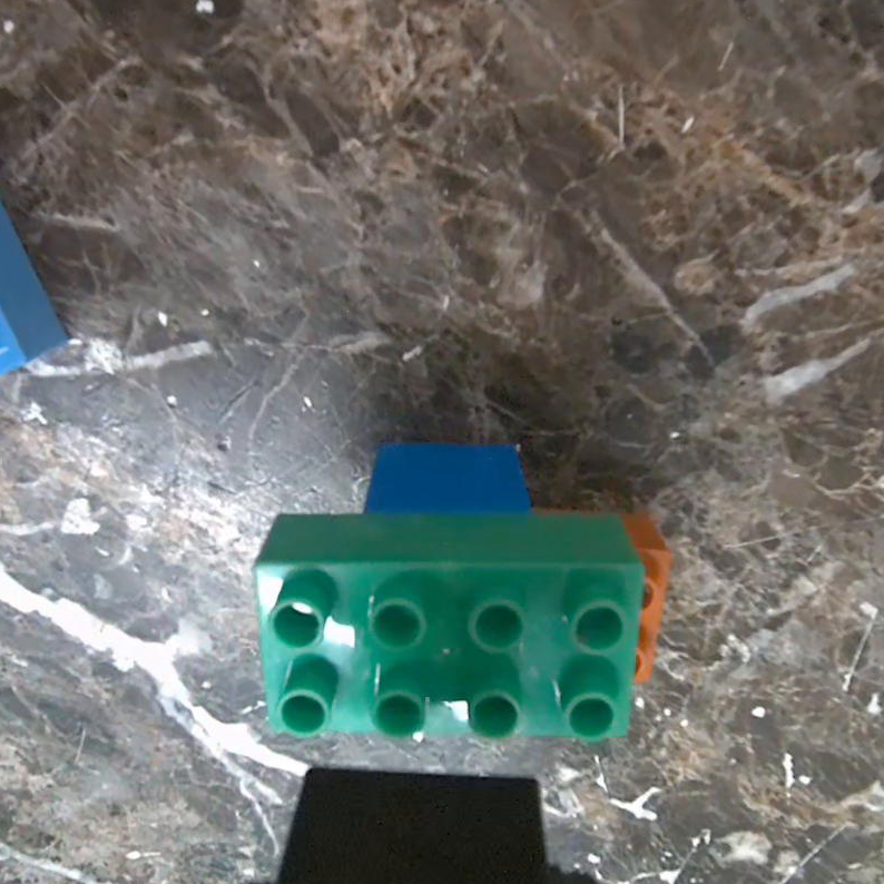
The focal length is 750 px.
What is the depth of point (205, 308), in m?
0.17
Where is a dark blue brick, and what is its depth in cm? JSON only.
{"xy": [449, 480], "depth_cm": 15.5}
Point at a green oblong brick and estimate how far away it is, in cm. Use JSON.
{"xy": [449, 638], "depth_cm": 12.3}
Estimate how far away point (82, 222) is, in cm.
15.9
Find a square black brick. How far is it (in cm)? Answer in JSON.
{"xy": [412, 836], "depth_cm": 9.1}
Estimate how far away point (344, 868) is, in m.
0.09
